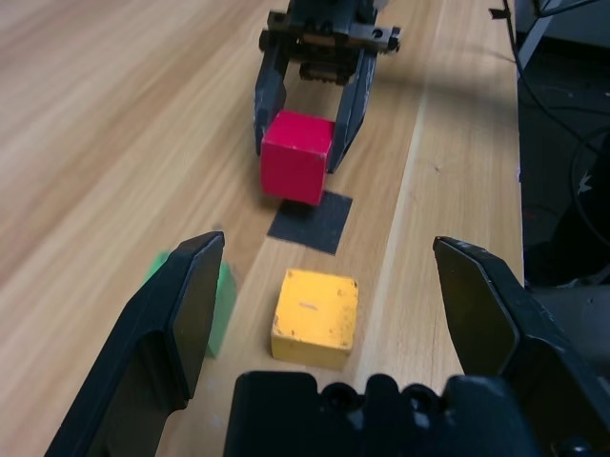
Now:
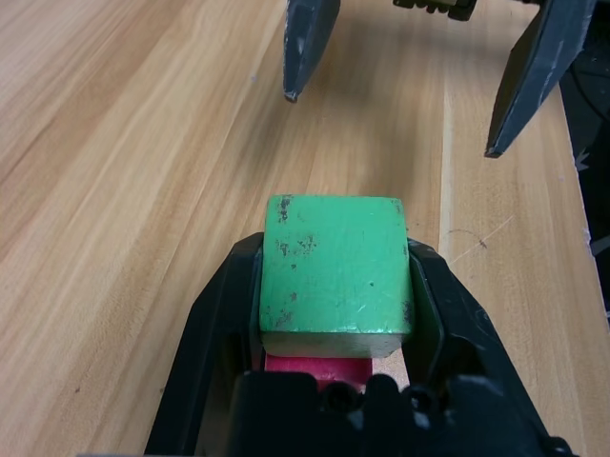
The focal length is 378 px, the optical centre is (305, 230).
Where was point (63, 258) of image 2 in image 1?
[156, 159]
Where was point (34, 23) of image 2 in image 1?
[142, 32]
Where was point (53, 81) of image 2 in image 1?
[153, 65]
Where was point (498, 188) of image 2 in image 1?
[454, 139]
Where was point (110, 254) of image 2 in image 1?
[185, 159]
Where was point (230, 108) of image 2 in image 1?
hidden
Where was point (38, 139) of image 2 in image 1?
[143, 96]
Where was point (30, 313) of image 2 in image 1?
[136, 184]
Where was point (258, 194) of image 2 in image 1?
hidden
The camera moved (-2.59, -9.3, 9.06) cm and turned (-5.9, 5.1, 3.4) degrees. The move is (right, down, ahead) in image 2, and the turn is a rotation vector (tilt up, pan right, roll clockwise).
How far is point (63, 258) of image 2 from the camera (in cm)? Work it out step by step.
Match in image 1: (156, 159)
Lens distortion: small
Without the rotation = (156, 159) rotated by (5.9, -5.1, -3.4) degrees = (106, 125)
Disparity in y = 125 − 258 = -133 px
Pixels from centre = 125 − 230 = -105 px
Depth = (focal length × move down − pixels from centre × move ahead) / disparity = (378 × (-9.3) − (-105) × 9.06) / (-133) = (-3515.4 − (-951.3)) / (-133) = -2564.1 / (-133) = 19.3 cm
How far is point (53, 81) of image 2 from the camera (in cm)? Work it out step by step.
Match in image 1: (153, 65)
Lens distortion: small
Without the rotation = (153, 65) rotated by (5.9, -5.1, -3.4) degrees = (91, 19)
Disparity in y = 19 − 81 = -62 px
Pixels from centre = 19 − 230 = -211 px
Depth = (focal length × move down − pixels from centre × move ahead) / disparity = (378 × (-9.3) − (-211) × 9.06) / (-62) = (-3515.4 − (-1911.66)) / (-62) = -1603.74 / (-62) = 25.9 cm
